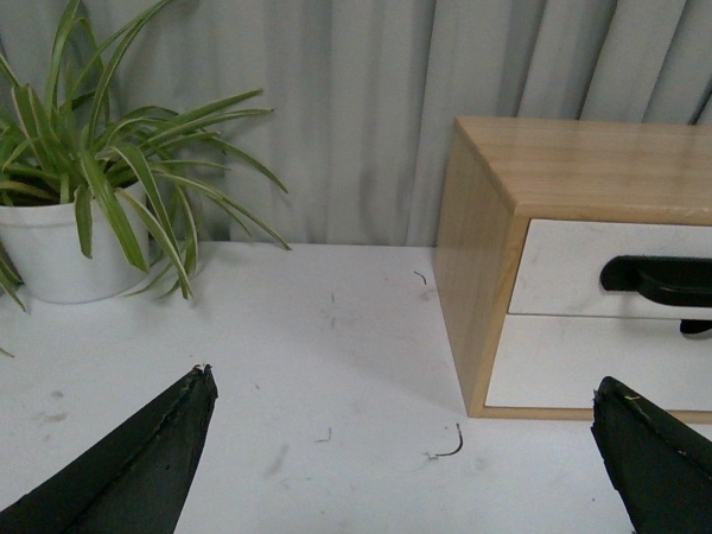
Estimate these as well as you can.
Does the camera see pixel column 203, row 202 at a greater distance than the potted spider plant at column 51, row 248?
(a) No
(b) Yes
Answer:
(b)
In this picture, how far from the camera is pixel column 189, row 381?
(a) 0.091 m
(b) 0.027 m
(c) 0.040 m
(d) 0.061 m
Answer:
(a)
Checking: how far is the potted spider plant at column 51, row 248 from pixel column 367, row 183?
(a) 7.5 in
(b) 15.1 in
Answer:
(b)
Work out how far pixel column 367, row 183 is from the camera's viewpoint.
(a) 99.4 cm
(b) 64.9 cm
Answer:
(b)
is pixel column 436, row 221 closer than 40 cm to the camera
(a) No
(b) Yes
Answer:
(a)
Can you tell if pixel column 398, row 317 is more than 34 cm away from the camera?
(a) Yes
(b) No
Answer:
(a)
